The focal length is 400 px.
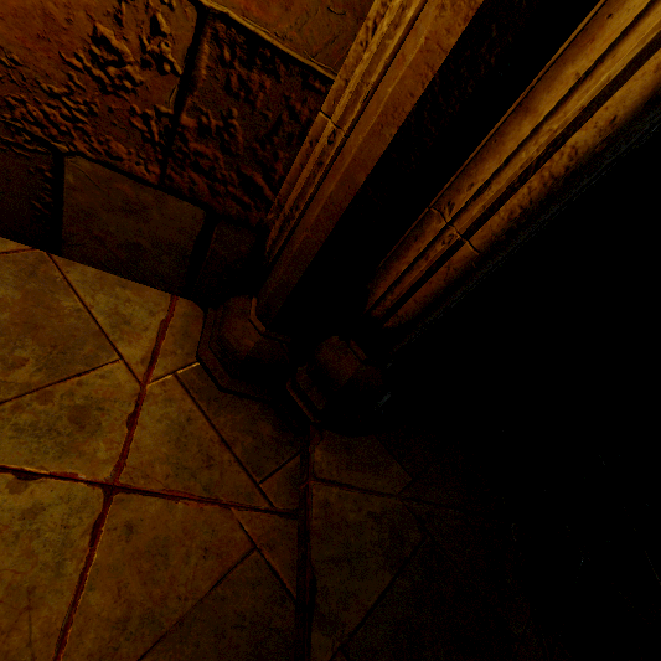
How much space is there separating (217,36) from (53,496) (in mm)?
1491

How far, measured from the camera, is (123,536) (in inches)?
49.3

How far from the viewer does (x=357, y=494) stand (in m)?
1.67

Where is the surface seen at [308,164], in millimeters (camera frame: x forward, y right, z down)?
(1410, -81, -588)

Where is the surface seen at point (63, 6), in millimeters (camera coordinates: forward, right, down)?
(1074, -742, -899)

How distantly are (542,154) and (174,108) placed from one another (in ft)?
3.67

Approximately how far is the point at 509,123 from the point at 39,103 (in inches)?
57.1

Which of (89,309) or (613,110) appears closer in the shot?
(613,110)

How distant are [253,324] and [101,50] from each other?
103cm

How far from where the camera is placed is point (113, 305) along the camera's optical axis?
1717mm

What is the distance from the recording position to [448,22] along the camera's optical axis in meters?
0.93

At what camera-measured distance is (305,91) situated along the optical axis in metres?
1.26

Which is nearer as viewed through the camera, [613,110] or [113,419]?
[613,110]

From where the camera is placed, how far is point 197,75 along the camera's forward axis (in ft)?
3.98

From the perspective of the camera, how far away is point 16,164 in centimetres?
140

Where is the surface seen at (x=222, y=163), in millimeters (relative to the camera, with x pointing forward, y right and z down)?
(1427, -393, -606)

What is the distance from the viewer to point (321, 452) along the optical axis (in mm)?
1706

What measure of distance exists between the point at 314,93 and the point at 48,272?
1.32 m

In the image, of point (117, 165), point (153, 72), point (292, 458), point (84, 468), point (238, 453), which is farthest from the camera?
point (292, 458)

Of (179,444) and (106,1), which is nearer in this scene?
(106,1)

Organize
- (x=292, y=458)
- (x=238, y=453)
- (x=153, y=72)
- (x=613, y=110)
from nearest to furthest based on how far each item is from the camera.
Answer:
(x=613, y=110) < (x=153, y=72) < (x=238, y=453) < (x=292, y=458)

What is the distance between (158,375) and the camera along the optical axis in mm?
1635

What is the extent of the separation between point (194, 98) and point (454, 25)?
2.62 ft
